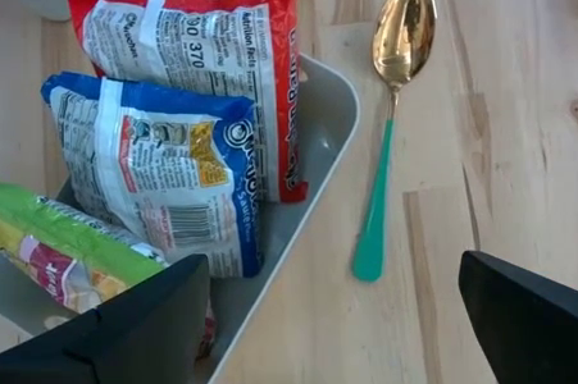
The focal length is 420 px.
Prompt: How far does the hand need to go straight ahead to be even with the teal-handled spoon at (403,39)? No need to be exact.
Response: 20 centimeters or so.

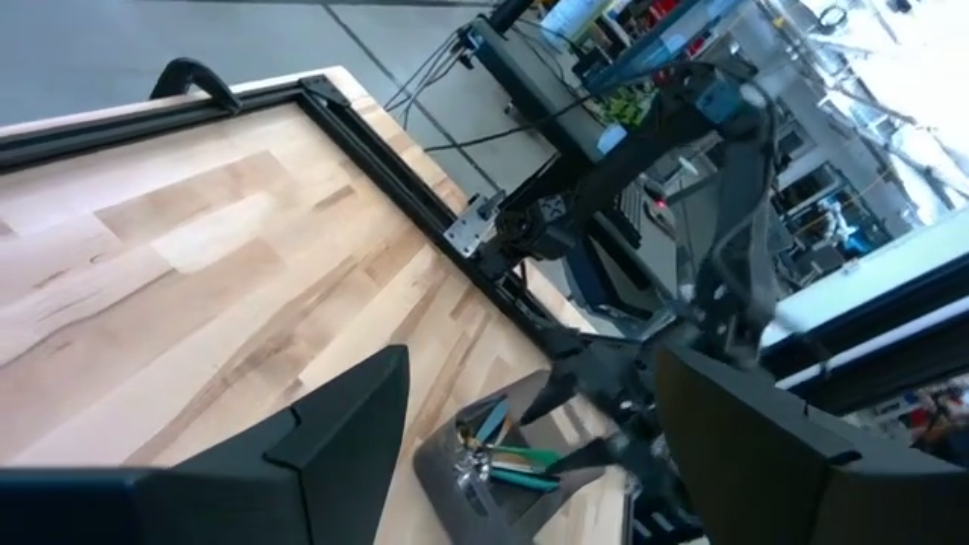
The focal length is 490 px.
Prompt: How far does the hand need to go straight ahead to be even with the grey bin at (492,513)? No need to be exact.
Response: 24 centimeters or so.

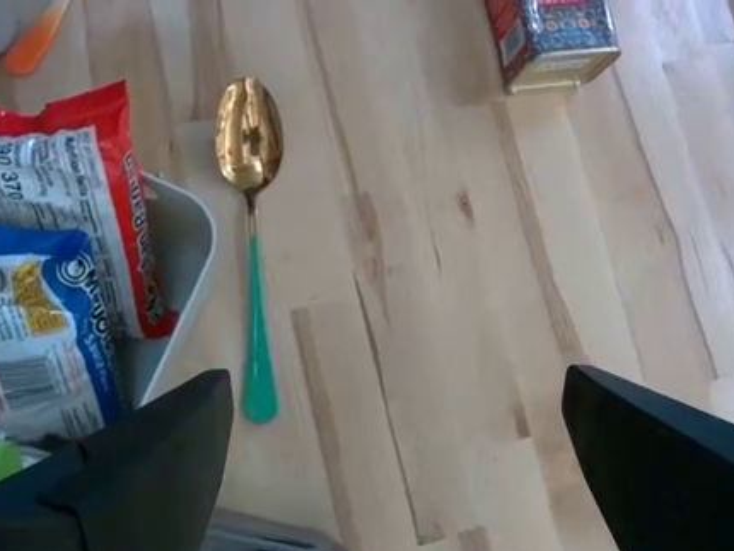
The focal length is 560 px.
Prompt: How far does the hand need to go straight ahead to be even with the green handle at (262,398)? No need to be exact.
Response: 19 centimeters or so.

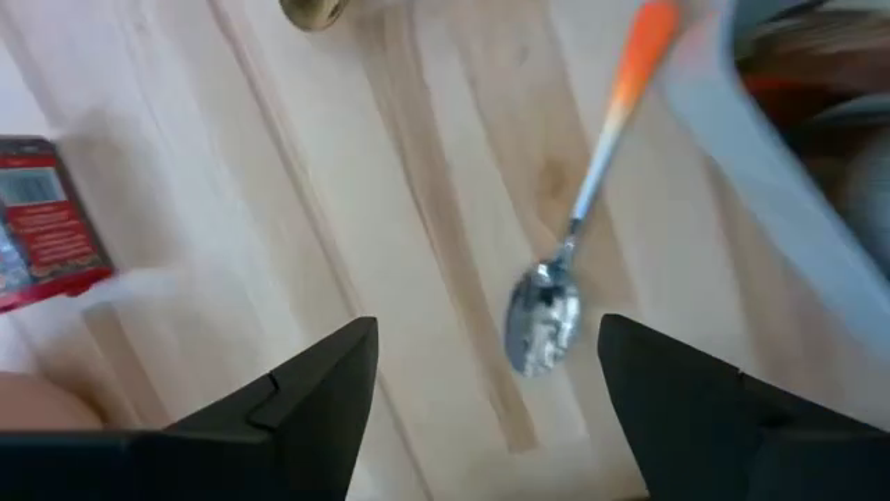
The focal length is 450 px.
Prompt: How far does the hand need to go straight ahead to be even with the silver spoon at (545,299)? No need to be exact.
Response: 10 centimeters or so.

